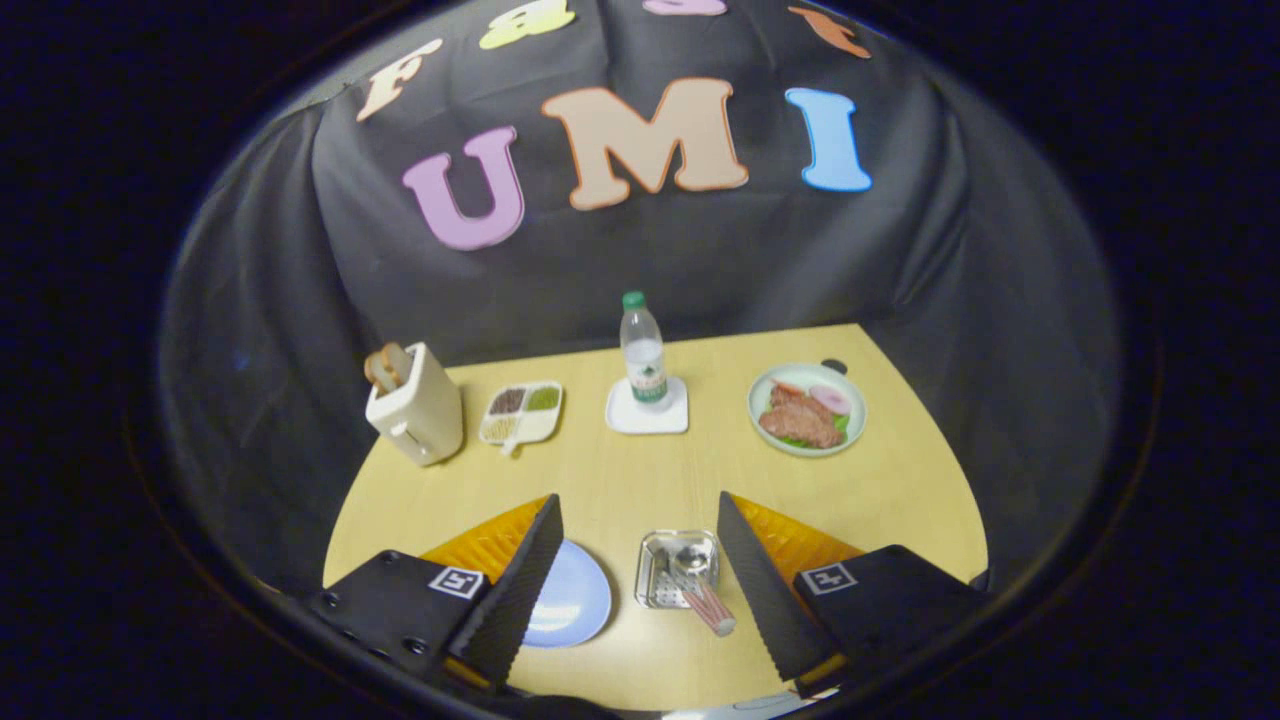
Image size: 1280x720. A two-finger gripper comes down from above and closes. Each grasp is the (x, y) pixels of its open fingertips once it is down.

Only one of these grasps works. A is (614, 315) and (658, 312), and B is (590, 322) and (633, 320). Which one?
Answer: A

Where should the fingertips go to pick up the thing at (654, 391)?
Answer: [[615, 320], [654, 308]]

